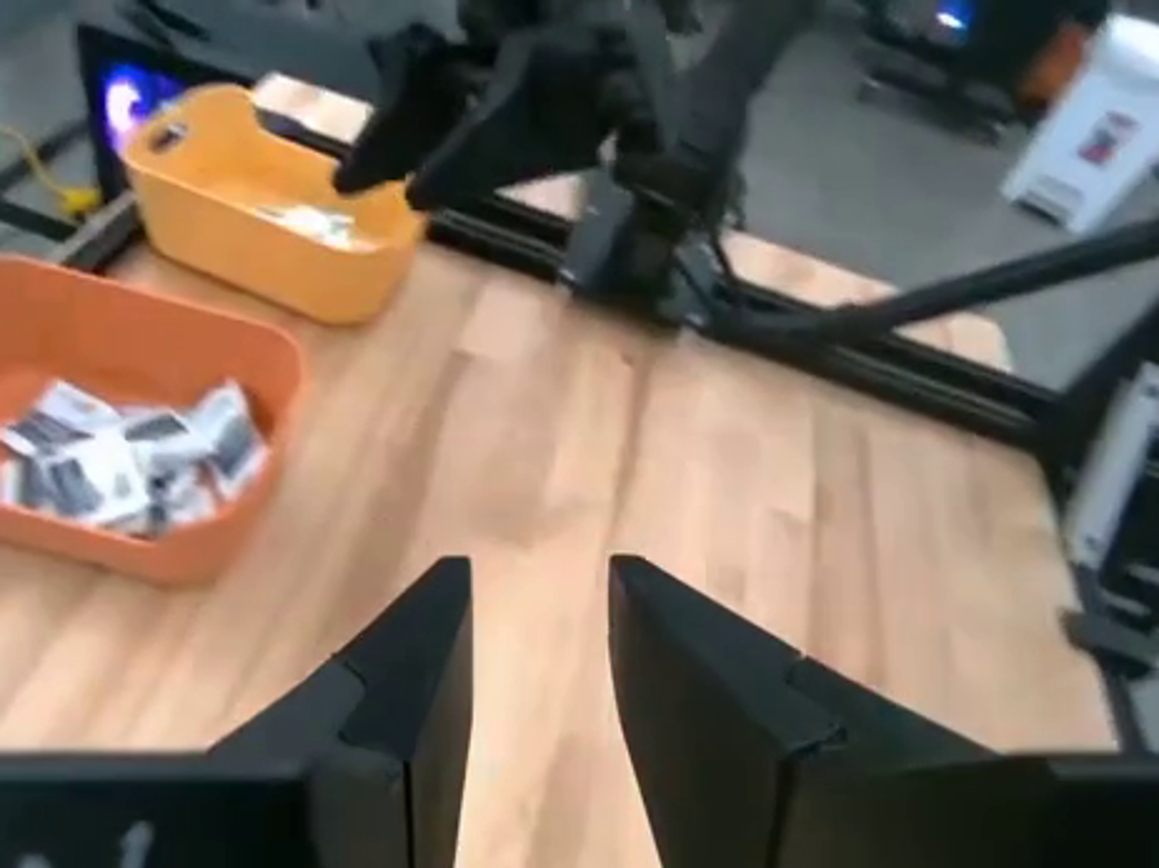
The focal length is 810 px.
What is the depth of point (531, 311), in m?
0.644
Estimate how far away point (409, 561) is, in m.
0.469
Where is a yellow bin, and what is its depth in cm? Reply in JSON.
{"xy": [211, 148], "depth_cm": 63.9}
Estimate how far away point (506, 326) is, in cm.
62.6
